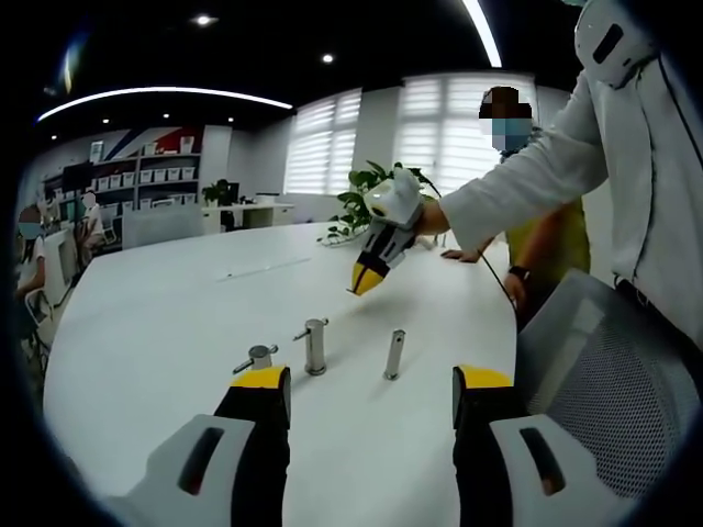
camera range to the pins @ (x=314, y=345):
23.1 cm
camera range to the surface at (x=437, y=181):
237.1 cm
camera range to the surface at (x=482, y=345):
31.8 cm
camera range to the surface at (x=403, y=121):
245.1 cm
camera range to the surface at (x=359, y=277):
36.6 cm
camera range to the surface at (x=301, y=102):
339.5 cm
